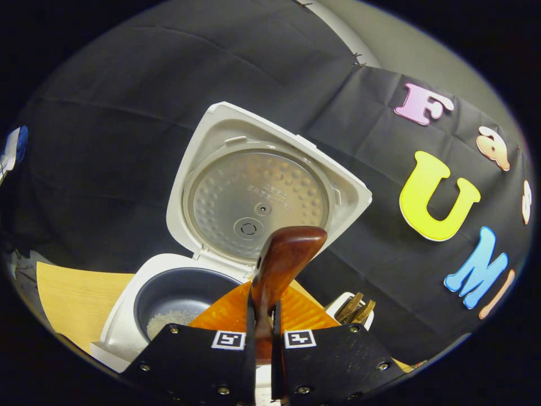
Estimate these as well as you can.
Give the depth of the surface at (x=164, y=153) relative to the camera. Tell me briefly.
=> The camera is separated from the surface at (x=164, y=153) by 52.9 cm.
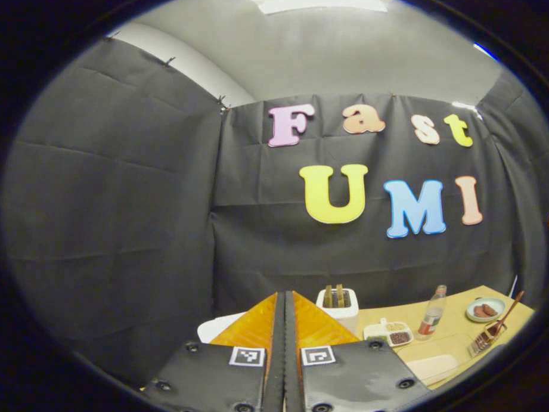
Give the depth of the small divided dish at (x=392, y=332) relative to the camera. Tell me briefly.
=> The camera is separated from the small divided dish at (x=392, y=332) by 40.3 cm.
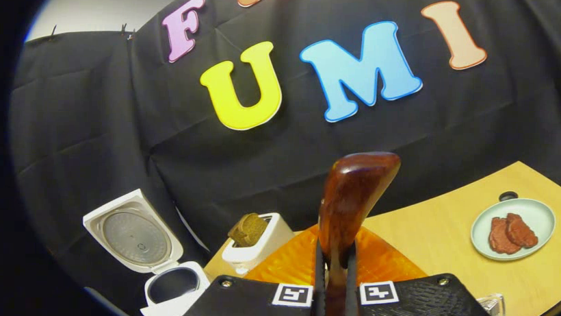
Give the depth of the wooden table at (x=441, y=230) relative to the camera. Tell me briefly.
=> The camera is separated from the wooden table at (x=441, y=230) by 42.5 cm.
